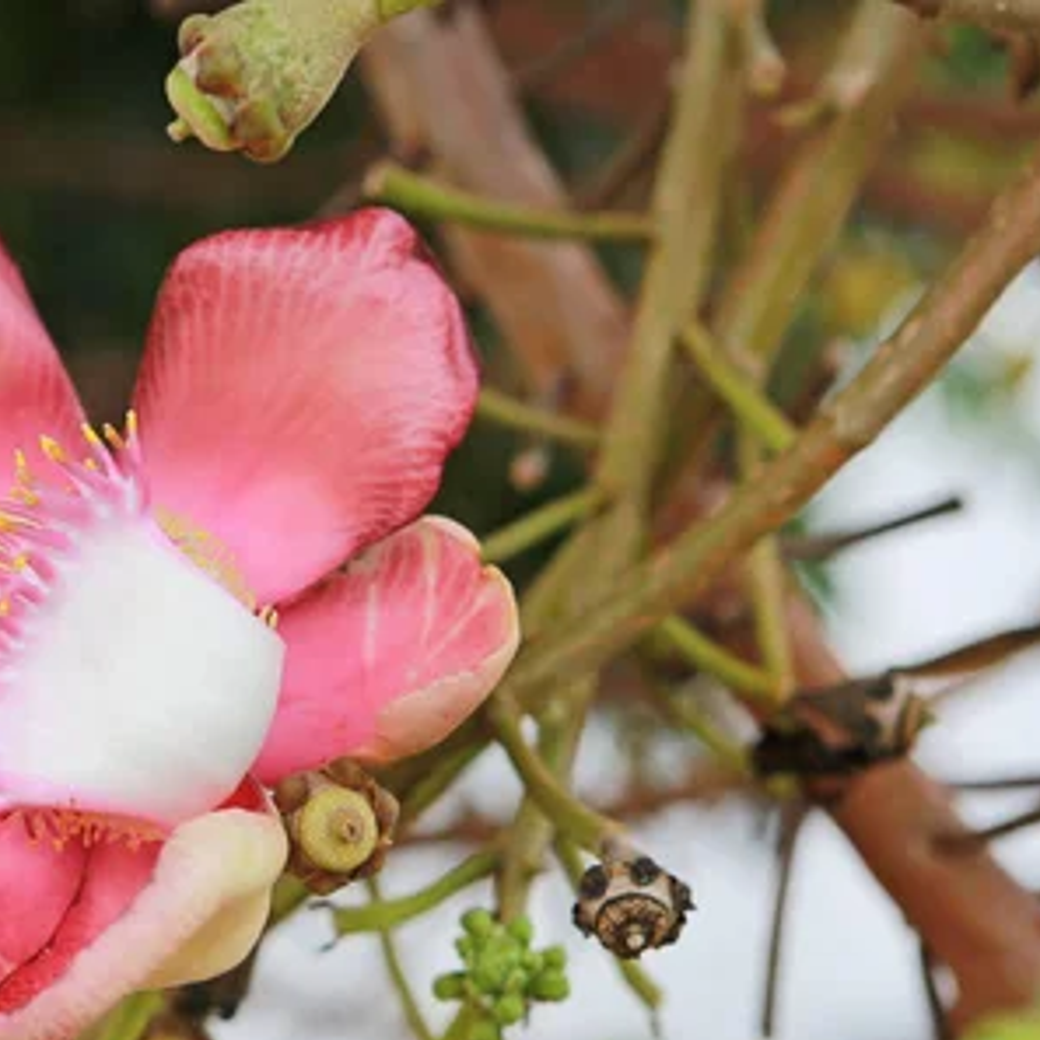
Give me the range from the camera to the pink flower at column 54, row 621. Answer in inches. Its depth is about 12.9in.
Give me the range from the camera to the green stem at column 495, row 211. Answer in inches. Its depth is about 14.6in.
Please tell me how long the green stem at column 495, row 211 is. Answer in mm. Looks like 31mm.
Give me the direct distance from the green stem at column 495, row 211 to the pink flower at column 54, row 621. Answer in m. Looks like 0.080m.
